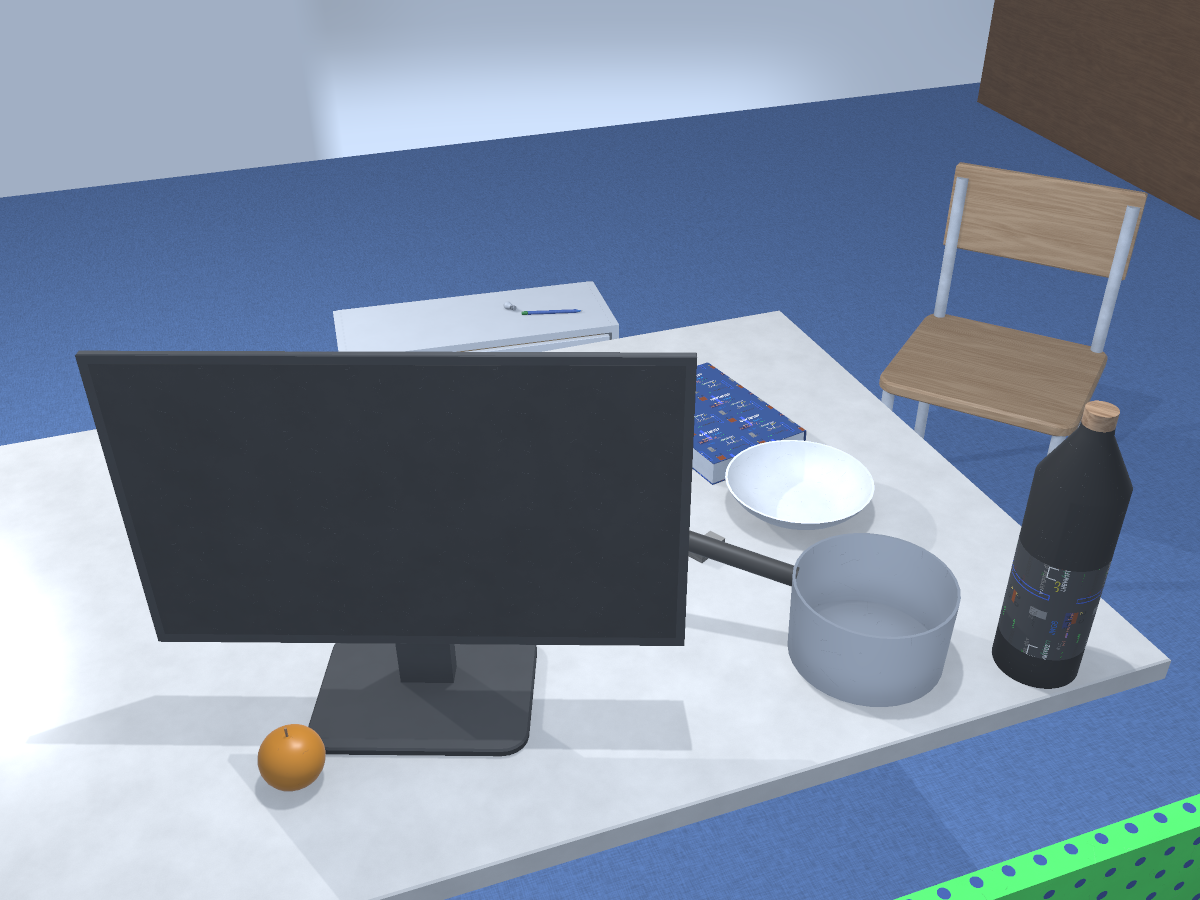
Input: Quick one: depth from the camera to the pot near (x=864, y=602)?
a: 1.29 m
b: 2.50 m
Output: a
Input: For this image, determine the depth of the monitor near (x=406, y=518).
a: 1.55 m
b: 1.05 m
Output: b
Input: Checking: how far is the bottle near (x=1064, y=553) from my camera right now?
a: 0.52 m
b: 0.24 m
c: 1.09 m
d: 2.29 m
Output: c
